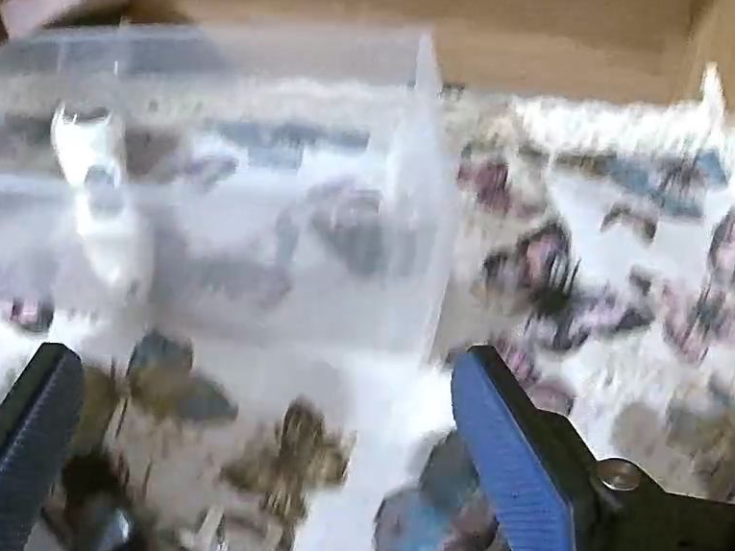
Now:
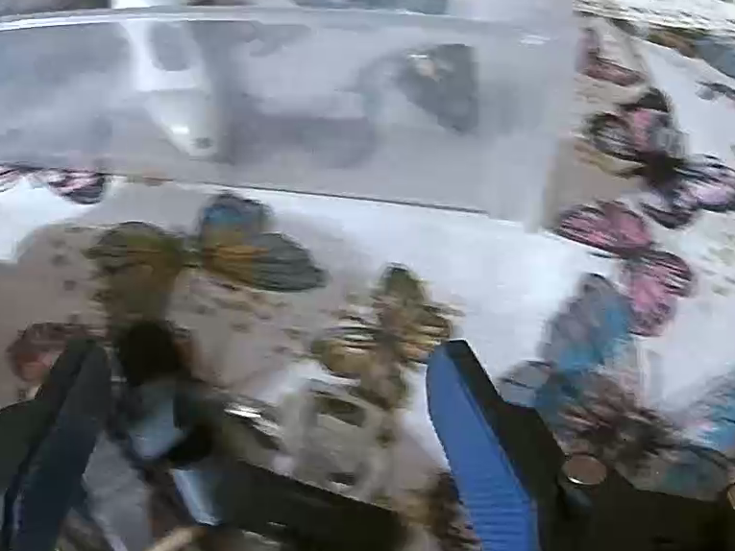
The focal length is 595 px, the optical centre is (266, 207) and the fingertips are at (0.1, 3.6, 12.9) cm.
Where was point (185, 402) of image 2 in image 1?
[120, 515]
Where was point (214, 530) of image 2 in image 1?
out of view
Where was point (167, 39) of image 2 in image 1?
[102, 186]
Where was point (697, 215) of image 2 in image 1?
[582, 343]
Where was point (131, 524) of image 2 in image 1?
out of view
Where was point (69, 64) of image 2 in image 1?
[17, 203]
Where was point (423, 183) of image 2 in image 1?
[328, 324]
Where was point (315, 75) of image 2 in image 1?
[237, 219]
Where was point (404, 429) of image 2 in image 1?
[300, 542]
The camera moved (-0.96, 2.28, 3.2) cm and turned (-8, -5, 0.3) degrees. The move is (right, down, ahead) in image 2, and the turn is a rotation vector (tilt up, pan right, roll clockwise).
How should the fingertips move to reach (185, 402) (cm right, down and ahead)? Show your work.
In image 1: (120, 515)
Lens distortion: too large to triangulate
Estimated depth ≈ 13.4 cm
Right of the camera ≈ -1.9 cm
Down from the camera ≈ 4.6 cm
From the fingertips = (right, down, depth) - fingertips = (-1.9, 4.6, 13.4) - (0.1, 3.6, 12.9) = (-2.0, 1.0, 0.5) cm
Would closing now pinch that exact spot? maybe
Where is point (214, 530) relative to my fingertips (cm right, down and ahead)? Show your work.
In image 1: out of view, so can't triangulate
Estimated depth ≈ 12.4 cm
Right of the camera ≈ -1.2 cm
Down from the camera ≈ 7.6 cm
From the fingertips = (right, down, depth) - fingertips = (-1.2, 7.6, 12.4) - (0.1, 3.6, 12.9) = (-1.3, 4.0, -0.5) cm
Would closing now pinch that exact spot? no
